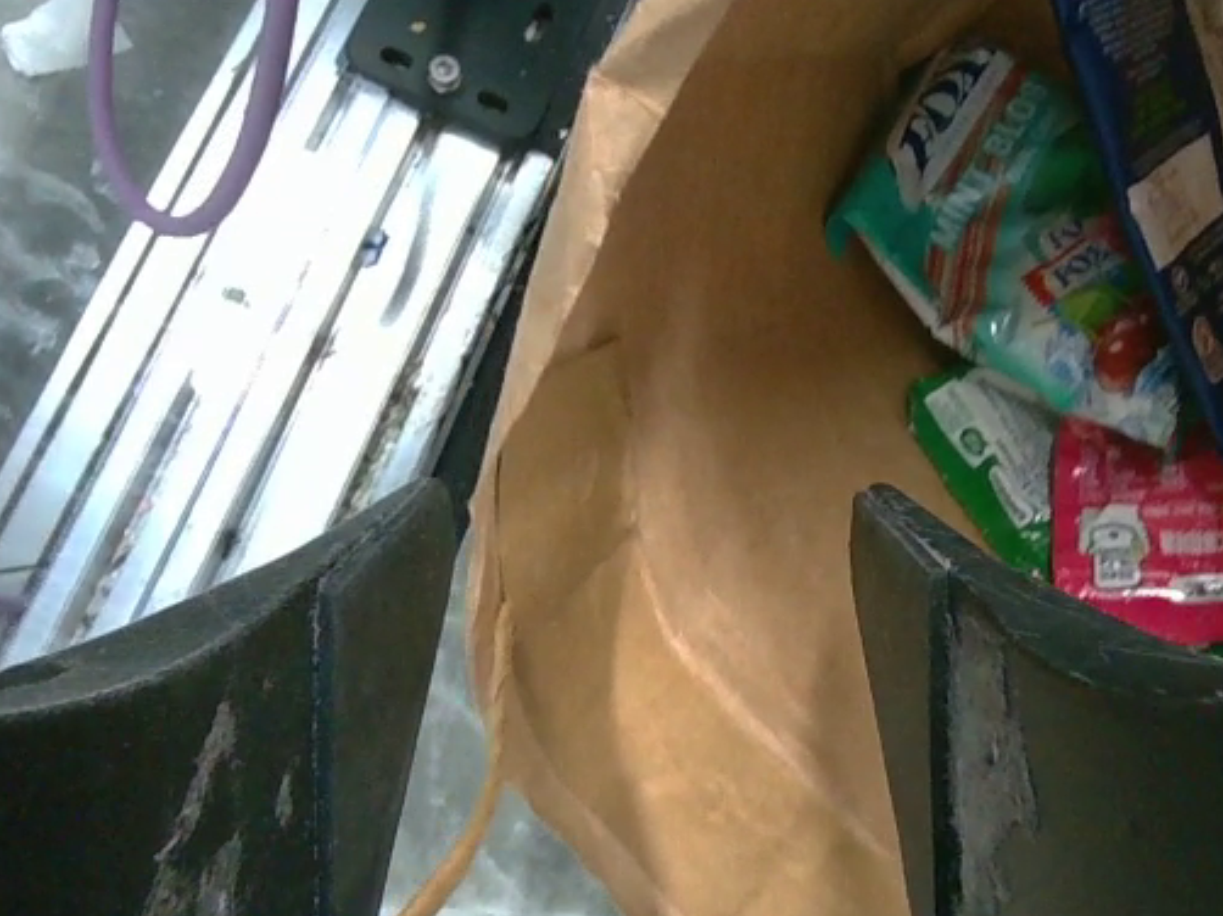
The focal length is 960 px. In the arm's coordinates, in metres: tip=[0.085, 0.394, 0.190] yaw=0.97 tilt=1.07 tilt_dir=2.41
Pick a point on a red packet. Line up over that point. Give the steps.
Red packet: pixel (1194, 534)
Going straight down, the gripper lands at: (553, 526)
Error right in the image ≈ 0.182 m
Error up in the image ≈ -0.004 m
Image right, in the arm's axes = (cos(yaw), sin(yaw)) = (cos(0.97), sin(0.97)) = (0.565, 0.825)
Image up, in the arm's axes = (-sin(yaw), cos(yaw)) = (-0.825, 0.565)
Move = error right · image right + error up · image up = 0.182 · (0.565, 0.825) + (-0.004) · (-0.825, 0.565) = (0.106, 0.148) m
Goal = tip + move = (0.085, 0.394) + (0.106, 0.148) = (0.191, 0.542) m
Length of the move = √(0.106² + 0.148²) = 0.182 m
Lined up already (within 0.02 m)? 0.182 ≥ 0.02, so no
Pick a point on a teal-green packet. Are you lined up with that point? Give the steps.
Teal-green packet: pixel (987, 222)
Going straight down, the gripper lands at: (553, 526)
Error right in the image ≈ 0.128 m
Error up in the image ≈ 0.095 m
Image right, in the arm's axes = (cos(yaw), sin(yaw)) = (cos(0.97), sin(0.97)) = (0.565, 0.825)
Image up, in the arm's axes = (-sin(yaw), cos(yaw)) = (-0.825, 0.565)
Move = error right · image right + error up · image up = 0.128 · (0.565, 0.825) + 0.095 · (-0.825, 0.565) = (-0.006, 0.159) m
Goal = tip + move = (0.085, 0.394) + (-0.006, 0.159) = (0.079, 0.553) m
Length of the move = √((-0.006)² + 0.159²) = 0.159 m
Lined up (within 0.02 m)? 0.159 ≥ 0.02, so no
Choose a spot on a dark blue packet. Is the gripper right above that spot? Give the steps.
Dark blue packet: pixel (1207, 149)
Going straight down, the gripper lands at: (553, 526)
Error right in the image ≈ 0.179 m
Error up in the image ≈ 0.109 m
Image right, in the arm's axes = (cos(yaw), sin(yaw)) = (cos(0.97), sin(0.97)) = (0.565, 0.825)
Image up, in the arm's axes = (-sin(yaw), cos(yaw)) = (-0.825, 0.565)
Move = error right · image right + error up · image up = 0.179 · (0.565, 0.825) + 0.109 · (-0.825, 0.565) = (0.011, 0.209) m
Goal = tip + move = (0.085, 0.394) + (0.011, 0.209) = (0.096, 0.603) m
Length of the move = √(0.011² + 0.209²) = 0.209 m
Lined up (within 0.02 m)? 0.209 ≥ 0.02, so no
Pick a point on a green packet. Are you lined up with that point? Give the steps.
Green packet: pixel (987, 447)
Going straight down, the gripper lands at: (553, 526)
Error right in the image ≈ 0.136 m
Error up in the image ≈ 0.026 m
Image right, in the arm's axes = (cos(yaw), sin(yaw)) = (cos(0.97), sin(0.97)) = (0.565, 0.825)
Image up, in the arm's axes = (-sin(yaw), cos(yaw)) = (-0.825, 0.565)
Move = error right · image right + error up · image up = 0.136 · (0.565, 0.825) + 0.026 · (-0.825, 0.565) = (0.055, 0.127) m
Goal = tip + move = (0.085, 0.394) + (0.055, 0.127) = (0.140, 0.521) m
Length of the move = √(0.055² + 0.127²) = 0.138 m
Lined up (within 0.02 m)? 0.138 ≥ 0.02, so no
